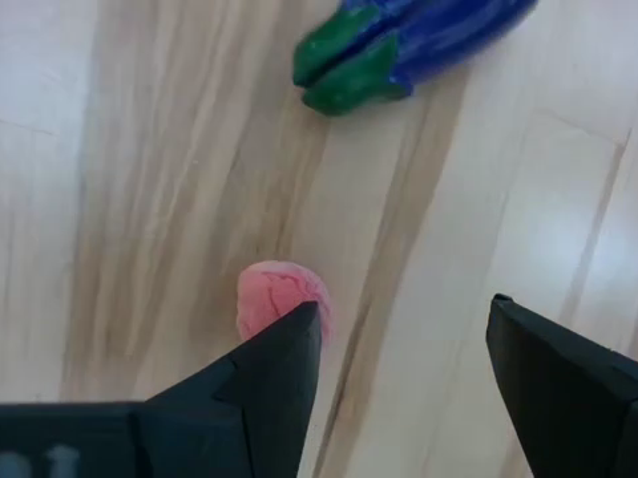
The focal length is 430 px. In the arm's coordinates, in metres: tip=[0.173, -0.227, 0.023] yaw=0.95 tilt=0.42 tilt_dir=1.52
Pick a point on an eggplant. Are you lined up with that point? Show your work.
Eggplant: pixel (451, 28)
Where the gripper would land: (359, 292)
Gap right in the image ≈ 0.015 m
Gap up in the image ≈ 0.073 m
Image right, in the arm's axes = (cos(yaw), sin(yaw)) = (cos(0.95), sin(0.95)) = (0.582, 0.813)
Image up, in the arm's axes = (-sin(yaw), cos(yaw)) = (-0.813, 0.582)
Move = gap right × image right + gap up × image up = 0.015 × (0.582, 0.813) + 0.073 × (-0.813, 0.582) = (-0.051, 0.055) m
Target = tip + move = (0.173, -0.227) + (-0.051, 0.055) = (0.122, -0.172) m
Length of the move = √((-0.051)² + 0.055²) = 0.075 m
Lined up (within 0.02 m)? 0.075 ≥ 0.02, so no
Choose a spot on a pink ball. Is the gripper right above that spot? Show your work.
Pink ball: pixel (279, 284)
Where the gripper would land: (359, 292)
Gap right in the image ≈ -0.027 m
Gap up in the image ≈ 0.007 m
Image right, in the arm's axes = (cos(yaw), sin(yaw)) = (cos(0.95), sin(0.95)) = (0.582, 0.813)
Image up, in the arm's axes = (-sin(yaw), cos(yaw)) = (-0.813, 0.582)
Move = gap right × image right + gap up × image up = -0.027 × (0.582, 0.813) + 0.007 × (-0.813, 0.582) = (-0.021, -0.018) m
Target = tip + move = (0.173, -0.227) + (-0.021, -0.018) = (0.152, -0.245) m
Length of the move = √((-0.021)² + (-0.018)²) = 0.028 m
Lined up (within 0.02 m)? 0.028 ≥ 0.02, so no
